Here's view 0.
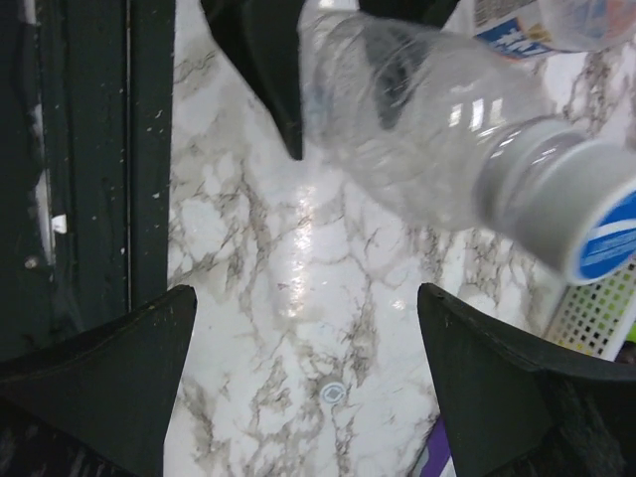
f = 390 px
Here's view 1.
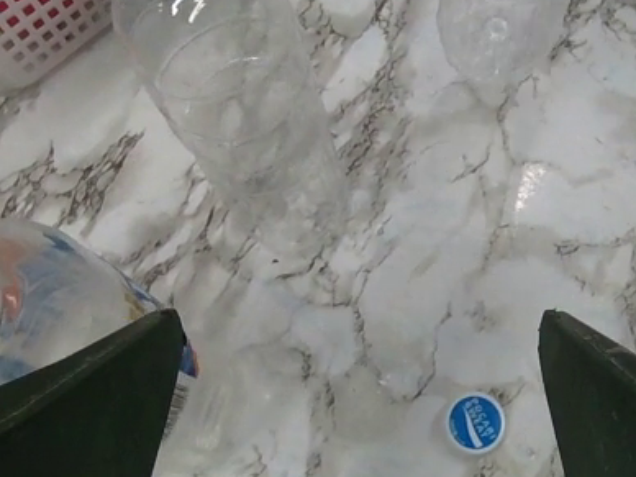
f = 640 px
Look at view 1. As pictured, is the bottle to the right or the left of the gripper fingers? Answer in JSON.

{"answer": "left"}

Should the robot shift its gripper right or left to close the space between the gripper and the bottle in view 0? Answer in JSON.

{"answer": "right"}

